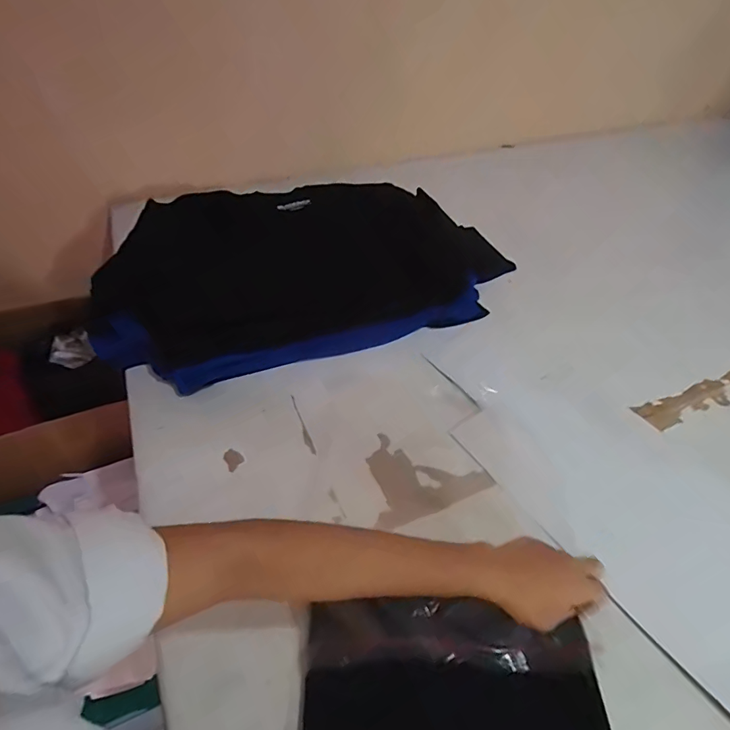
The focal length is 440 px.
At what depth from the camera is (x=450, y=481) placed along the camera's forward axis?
1.897 feet

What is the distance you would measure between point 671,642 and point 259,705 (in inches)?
15.98

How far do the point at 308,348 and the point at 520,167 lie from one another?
681 mm

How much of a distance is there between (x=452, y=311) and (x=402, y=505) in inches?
14.75

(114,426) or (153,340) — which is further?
(114,426)

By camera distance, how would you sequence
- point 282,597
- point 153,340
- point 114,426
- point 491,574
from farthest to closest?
point 114,426, point 153,340, point 491,574, point 282,597

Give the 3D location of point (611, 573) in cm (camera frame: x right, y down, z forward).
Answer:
(26.8, 22.7, 48.3)

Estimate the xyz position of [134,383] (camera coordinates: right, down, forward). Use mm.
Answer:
(-355, 28, 681)

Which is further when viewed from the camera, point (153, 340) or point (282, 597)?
point (153, 340)

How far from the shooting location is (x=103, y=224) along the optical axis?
1.09m

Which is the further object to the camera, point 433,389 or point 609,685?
point 433,389

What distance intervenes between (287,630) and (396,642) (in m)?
0.12

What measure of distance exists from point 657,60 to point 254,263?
6.177ft

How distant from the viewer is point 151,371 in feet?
2.26

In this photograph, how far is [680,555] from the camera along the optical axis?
18.66 inches

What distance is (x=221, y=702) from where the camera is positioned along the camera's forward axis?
1.310 feet

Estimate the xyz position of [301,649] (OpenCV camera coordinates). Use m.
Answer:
(-0.063, 0.281, 0.437)

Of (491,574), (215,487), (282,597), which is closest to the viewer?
(282,597)

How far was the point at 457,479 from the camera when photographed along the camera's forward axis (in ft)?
1.91

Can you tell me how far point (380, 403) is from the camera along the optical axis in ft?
2.15

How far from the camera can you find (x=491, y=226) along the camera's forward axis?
1041mm

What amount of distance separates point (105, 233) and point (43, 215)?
13.2cm

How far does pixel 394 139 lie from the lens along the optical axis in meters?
1.38
